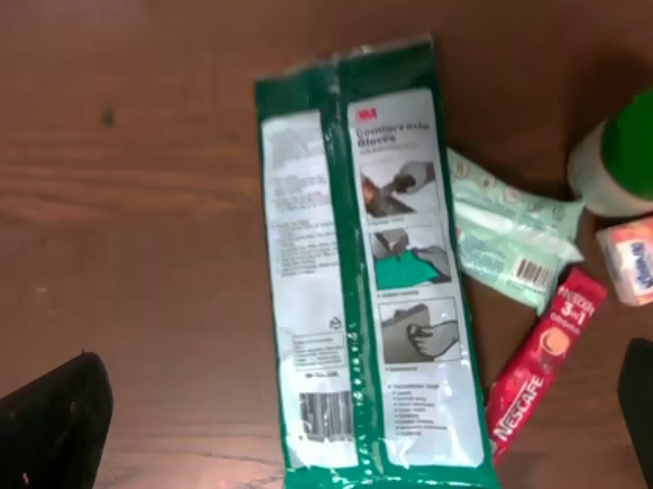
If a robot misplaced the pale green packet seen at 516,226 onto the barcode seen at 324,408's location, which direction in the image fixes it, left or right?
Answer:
Right.
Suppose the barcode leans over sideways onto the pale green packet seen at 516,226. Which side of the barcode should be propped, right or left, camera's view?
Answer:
Right.
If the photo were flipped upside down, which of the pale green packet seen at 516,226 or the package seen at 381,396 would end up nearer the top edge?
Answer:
The package.
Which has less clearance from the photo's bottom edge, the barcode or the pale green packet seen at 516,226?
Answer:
The barcode.
